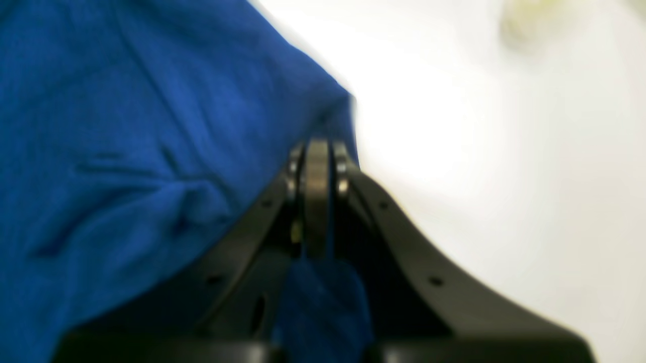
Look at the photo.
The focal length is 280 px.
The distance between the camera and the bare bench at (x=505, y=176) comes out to 19.6 centimeters.
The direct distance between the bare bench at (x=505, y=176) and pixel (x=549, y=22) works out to 11.5 centimeters.
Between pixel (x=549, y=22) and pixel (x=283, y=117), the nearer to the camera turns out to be pixel (x=283, y=117).
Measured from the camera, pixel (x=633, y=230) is 20.5 centimeters away.
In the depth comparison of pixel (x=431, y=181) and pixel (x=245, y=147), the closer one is pixel (x=245, y=147).
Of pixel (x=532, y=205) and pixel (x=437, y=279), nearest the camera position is pixel (x=437, y=279).
